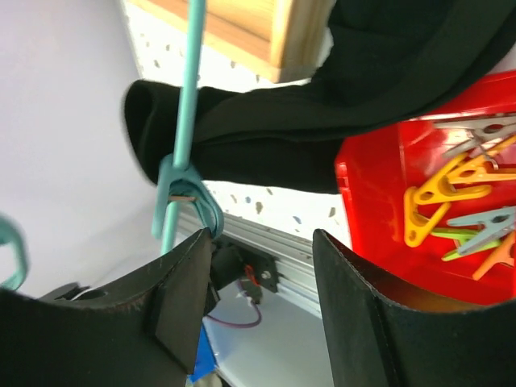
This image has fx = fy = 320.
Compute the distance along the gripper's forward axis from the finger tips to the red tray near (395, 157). Approximately 4.7 inches.
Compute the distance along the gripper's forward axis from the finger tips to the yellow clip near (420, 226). Approximately 2.9 inches.
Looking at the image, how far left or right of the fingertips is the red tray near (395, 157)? 4.5 inches to the right, roughly.
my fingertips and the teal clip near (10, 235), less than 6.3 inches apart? Yep
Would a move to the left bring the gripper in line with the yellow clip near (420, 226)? Nope
